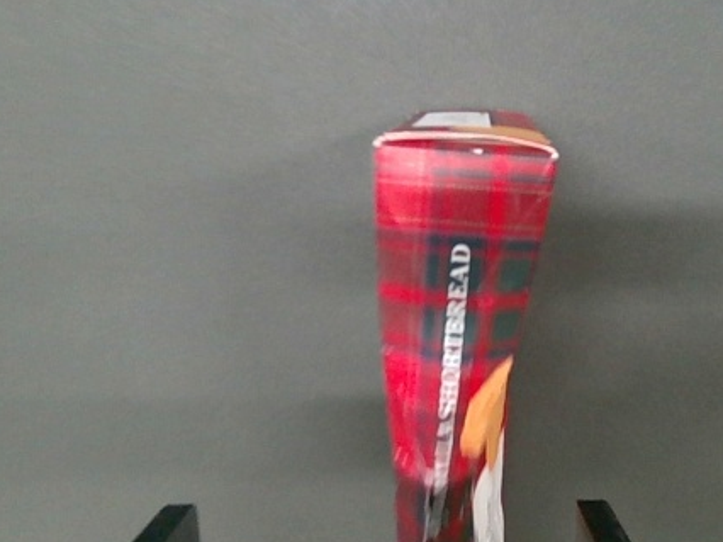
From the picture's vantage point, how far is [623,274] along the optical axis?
0.25 meters

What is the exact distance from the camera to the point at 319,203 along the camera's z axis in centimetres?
26.0

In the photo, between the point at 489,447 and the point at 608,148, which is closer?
the point at 489,447

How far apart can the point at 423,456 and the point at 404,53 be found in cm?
14.7

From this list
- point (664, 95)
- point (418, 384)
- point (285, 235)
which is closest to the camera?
point (418, 384)

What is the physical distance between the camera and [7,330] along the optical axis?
0.29 meters

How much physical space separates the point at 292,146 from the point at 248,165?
0.02 meters

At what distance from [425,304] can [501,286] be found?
19mm

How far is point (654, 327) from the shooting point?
0.834 ft

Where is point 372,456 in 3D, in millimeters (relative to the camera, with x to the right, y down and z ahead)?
(5, 81, 287)

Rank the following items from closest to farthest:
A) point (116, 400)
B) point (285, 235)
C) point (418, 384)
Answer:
1. point (418, 384)
2. point (285, 235)
3. point (116, 400)

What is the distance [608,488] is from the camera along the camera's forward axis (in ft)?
0.91

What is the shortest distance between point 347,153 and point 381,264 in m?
0.10

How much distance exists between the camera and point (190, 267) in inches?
10.78

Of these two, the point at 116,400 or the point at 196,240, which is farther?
the point at 116,400

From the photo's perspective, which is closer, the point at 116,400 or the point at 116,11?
the point at 116,11

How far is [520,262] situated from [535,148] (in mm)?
27

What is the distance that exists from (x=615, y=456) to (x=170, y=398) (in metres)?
0.19

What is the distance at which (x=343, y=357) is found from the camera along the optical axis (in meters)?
0.28

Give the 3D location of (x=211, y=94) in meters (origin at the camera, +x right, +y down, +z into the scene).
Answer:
(-0.055, -0.065, 0.254)

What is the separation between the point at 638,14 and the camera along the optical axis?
22.5 centimetres

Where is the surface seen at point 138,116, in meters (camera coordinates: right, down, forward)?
(-0.083, -0.058, 0.260)

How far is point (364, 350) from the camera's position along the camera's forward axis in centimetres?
27.4
